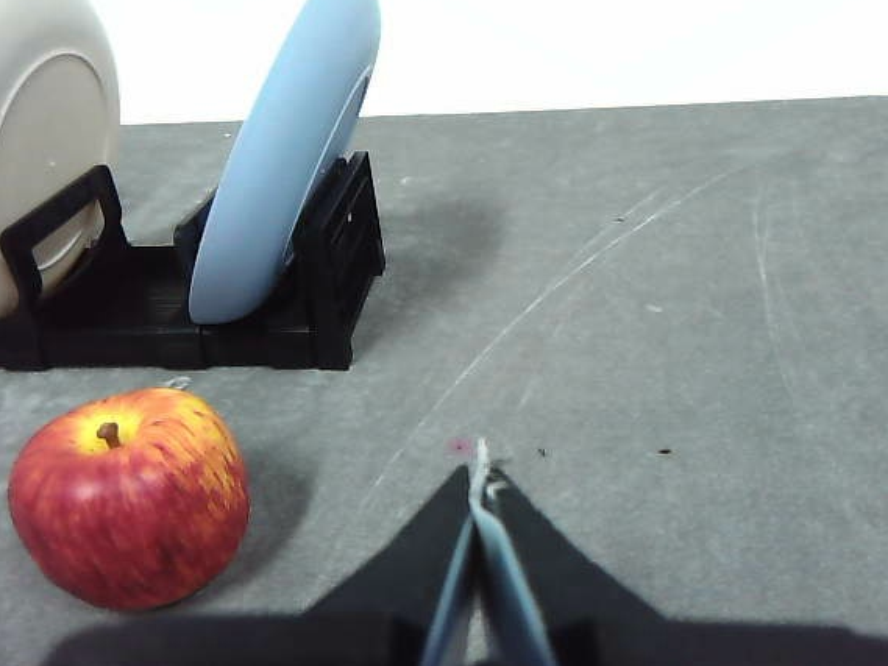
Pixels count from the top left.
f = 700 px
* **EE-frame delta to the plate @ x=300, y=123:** Left by 74 mm, up by 53 mm, forward by 189 mm.
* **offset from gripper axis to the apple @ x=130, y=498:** Left by 108 mm, down by 51 mm.
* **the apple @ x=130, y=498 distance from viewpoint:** 219 mm.
